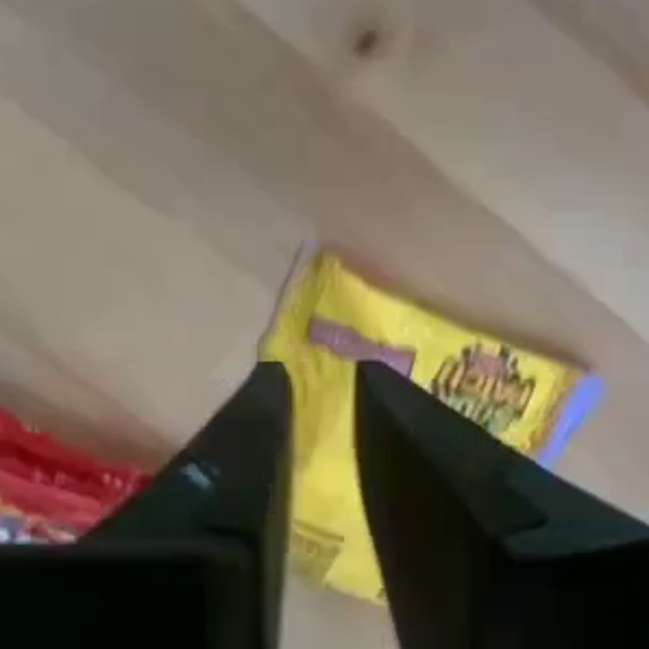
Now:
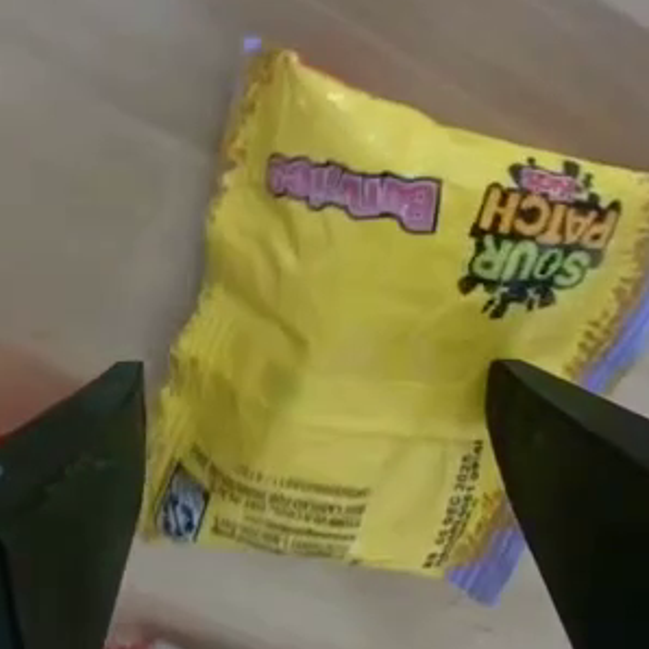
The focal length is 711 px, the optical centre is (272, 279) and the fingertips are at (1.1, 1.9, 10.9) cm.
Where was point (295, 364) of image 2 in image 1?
[309, 446]
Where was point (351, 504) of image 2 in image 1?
[330, 544]
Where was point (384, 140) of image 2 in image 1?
[385, 319]
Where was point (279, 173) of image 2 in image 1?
[315, 327]
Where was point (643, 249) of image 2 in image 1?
[551, 411]
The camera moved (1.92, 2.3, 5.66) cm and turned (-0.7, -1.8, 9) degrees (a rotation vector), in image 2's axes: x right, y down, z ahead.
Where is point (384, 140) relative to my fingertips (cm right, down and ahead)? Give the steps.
In image 1: (385, 319)
Lens distortion: small
Corrected for the turn = (385, 319) rotated by (0.7, 1.8, -9) degrees = (412, 291)
Shift in y = 291 − 140 = 151 px
Pixels from centre = 291 − 279 = 12 px
Depth = (focal length × move down − pixels from centre × move ahead) ÷ shift = (711 × 2.3 − 12 × 5.66) ÷ 151 = (1635.3 − 67.92) ÷ 151 = 1567.38 ÷ 151 = 10.4 cm
Right of the camera = (x − centre x) × depth ÷ focal length = (384 − 272) × 10.4 ÷ 711 = 1.6 cm
Down from the camera = (y − centre y) × depth ÷ focal length = (140 − 279) × 10.4 ÷ 711 = -2.0 cm
Offset = (right, down, depth) − fingertips = (1.6, -2.0, 10.4) − (1.1, 1.9, 10.9) = (0.5, -3.9, -0.5) cm
Would closing now pinch that exact spot? no
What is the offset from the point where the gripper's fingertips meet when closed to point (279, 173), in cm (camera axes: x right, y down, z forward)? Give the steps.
In image 1: (315, 327)
Lens distortion: small
Corrected for the turn = (315, 327) rotated by (0.7, 1.8, -9) degrees = (344, 309)
Shift in y = 309 − 173 = 136 px
Pixels from centre = 309 − 279 = 30 px
Depth = (focal length × move down − pixels from centre × move ahead) ÷ shift = (711 × 2.3 − 30 × 5.66) ÷ 136 = (1635.3 − 169.8) ÷ 136 = 1465.5 ÷ 136 = 10.8 cm
Right of the camera = (x − centre x) × depth ÷ focal length = (279 − 272) × 10.8 ÷ 711 = 0.1 cm
Down from the camera = (y − centre y) × depth ÷ focal length = (173 − 279) × 10.8 ÷ 711 = -1.6 cm
Offset = (right, down, depth) − fingertips = (0.1, -1.6, 10.8) − (1.1, 1.9, 10.9) = (-1.0, -3.5, -0.1) cm
Would closing now pinch that exact spot? no
